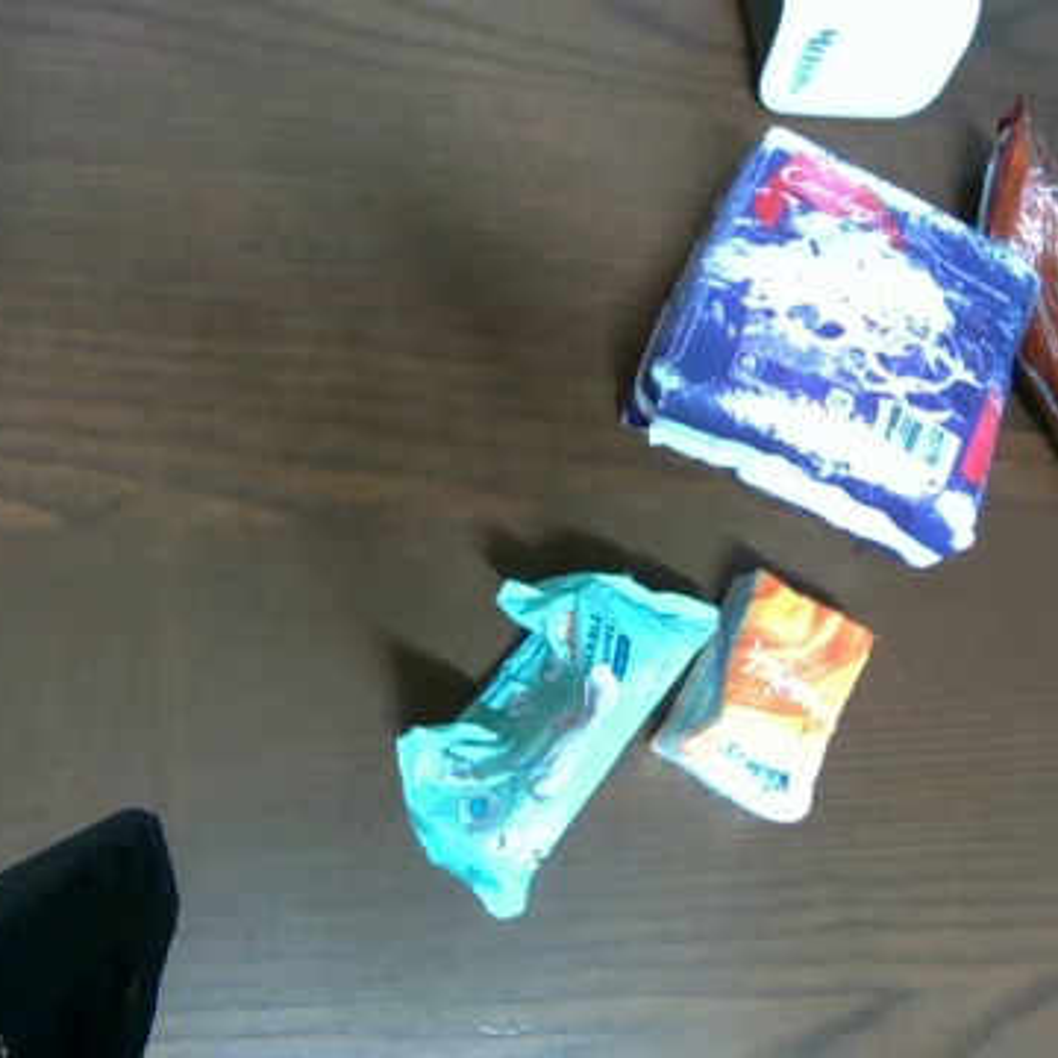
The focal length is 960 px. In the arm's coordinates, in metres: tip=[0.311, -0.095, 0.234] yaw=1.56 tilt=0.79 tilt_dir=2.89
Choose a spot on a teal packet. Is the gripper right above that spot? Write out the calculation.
Teal packet: pixel (506, 768)
Where the gripper would land: (457, 839)
Error right in the image ≈ 0.014 m
Error up in the image ≈ 0.021 m
Image right, in the arm's axes = (cos(yaw), sin(yaw)) = (cos(1.56), sin(1.56)) = (0.011, 1.000)
Image up, in the arm's axes = (-sin(yaw), cos(yaw)) = (-1.000, 0.011)
Move = error right · image right + error up · image up = 0.014 · (0.011, 1.000) + 0.021 · (-1.000, 0.011) = (-0.021, 0.014) m
Goal = tip + move = (0.311, -0.095) + (-0.021, 0.014) = (0.290, -0.081) m
Length of the move = √((-0.021)² + 0.014²) = 0.025 m
Lined up (within 0.02 m)? 0.025 ≥ 0.02, so no
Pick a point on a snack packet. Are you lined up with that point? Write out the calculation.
Snack packet: pixel (747, 730)
Where the gripper would land: (457, 839)
Error right in the image ≈ 0.094 m
Error up in the image ≈ 0.036 m
Image right, in the arm's axes = (cos(yaw), sin(yaw)) = (cos(1.56), sin(1.56)) = (0.011, 1.000)
Image up, in the arm's axes = (-sin(yaw), cos(yaw)) = (-1.000, 0.011)
Move = error right · image right + error up · image up = 0.094 · (0.011, 1.000) + 0.036 · (-1.000, 0.011) = (-0.035, 0.094) m
Goal = tip + move = (0.311, -0.095) + (-0.035, 0.094) = (0.276, -0.001) m
Length of the move = √((-0.035)² + 0.094²) = 0.100 m
Lined up (within 0.02 m)? 0.100 ≥ 0.02, so no
